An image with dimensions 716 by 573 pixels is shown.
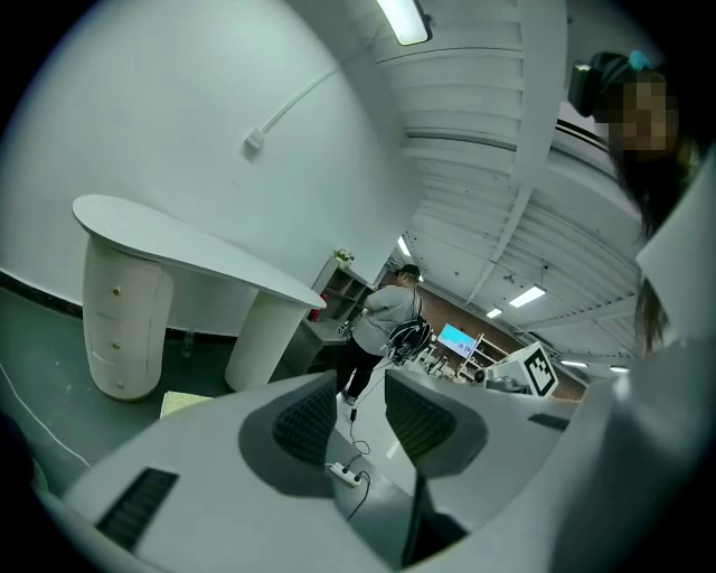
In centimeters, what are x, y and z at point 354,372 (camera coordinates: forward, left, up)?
(155.5, 3.1, -83.8)

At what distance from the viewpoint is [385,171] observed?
147.7 centimetres

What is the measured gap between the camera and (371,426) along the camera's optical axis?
1.486 meters

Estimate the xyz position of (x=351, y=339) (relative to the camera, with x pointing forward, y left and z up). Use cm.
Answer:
(146.2, 4.8, -47.0)

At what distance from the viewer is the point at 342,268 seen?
1513 millimetres

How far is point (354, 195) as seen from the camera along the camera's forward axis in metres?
1.356

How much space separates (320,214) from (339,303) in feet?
3.306

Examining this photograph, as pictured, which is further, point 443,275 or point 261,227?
point 443,275

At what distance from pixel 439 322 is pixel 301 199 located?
484.2 cm

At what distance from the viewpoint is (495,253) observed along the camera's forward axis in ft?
6.651

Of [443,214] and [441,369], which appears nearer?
[443,214]

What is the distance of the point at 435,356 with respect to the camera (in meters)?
4.628

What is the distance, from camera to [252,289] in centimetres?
107.8

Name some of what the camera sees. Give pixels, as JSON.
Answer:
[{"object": "power strip", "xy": [347, 476]}, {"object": "stool", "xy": [185, 402]}]

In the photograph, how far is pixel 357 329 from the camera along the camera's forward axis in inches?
57.31

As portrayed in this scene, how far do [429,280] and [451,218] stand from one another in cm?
272.9

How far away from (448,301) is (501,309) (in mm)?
1584

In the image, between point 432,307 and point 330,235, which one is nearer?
point 330,235
